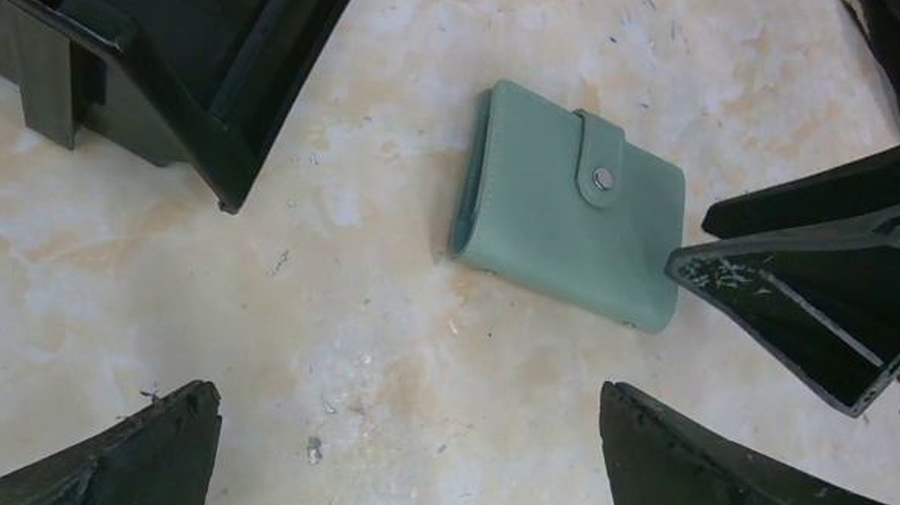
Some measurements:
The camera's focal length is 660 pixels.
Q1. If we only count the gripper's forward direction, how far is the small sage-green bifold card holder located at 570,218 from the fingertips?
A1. 11.5 centimetres.

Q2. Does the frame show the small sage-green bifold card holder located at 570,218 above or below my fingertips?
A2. Above.

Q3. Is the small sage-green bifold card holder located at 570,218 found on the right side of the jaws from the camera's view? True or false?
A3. True.

